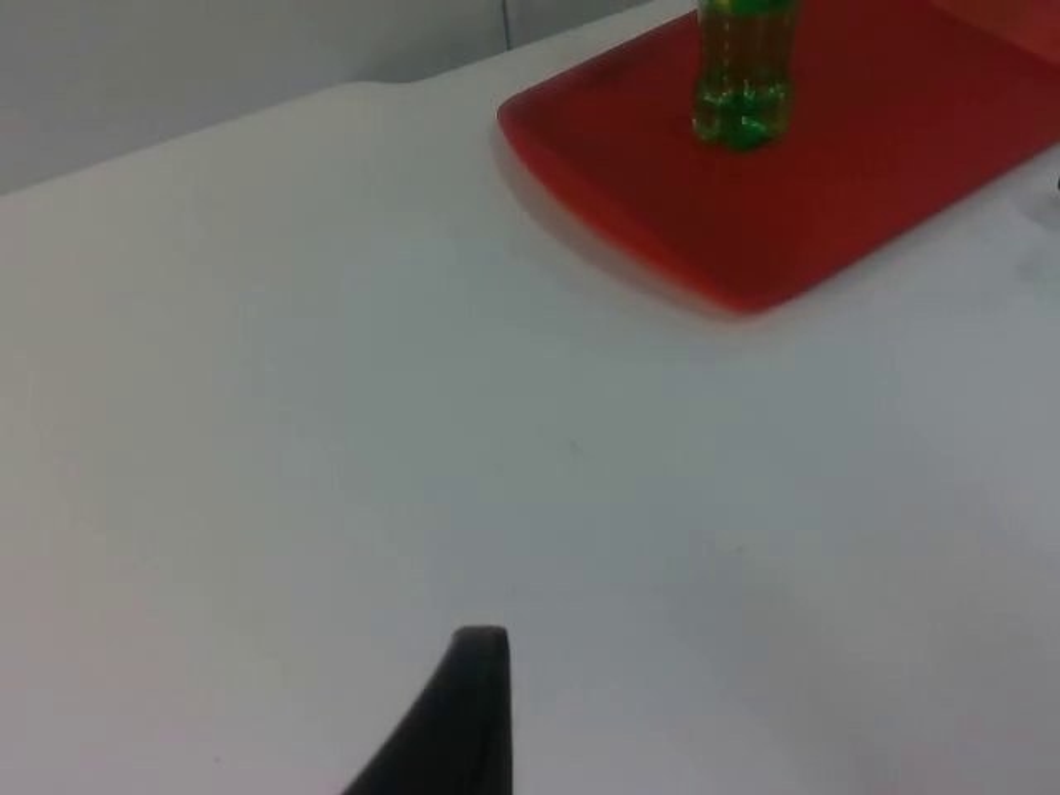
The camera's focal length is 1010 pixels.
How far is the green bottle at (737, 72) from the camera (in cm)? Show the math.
True size: about 5.4 cm
Endpoints: (700, 70), (789, 76)
Apparent size = sqrt((789 - 700)^2 + (76 - 70)^2) = 89 px
Depth = focal length * true size / apparent size = 1010 * 5.4 / 89 = 61.3 cm
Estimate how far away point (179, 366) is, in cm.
56.9
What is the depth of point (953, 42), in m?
0.713
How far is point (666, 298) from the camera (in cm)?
57.3
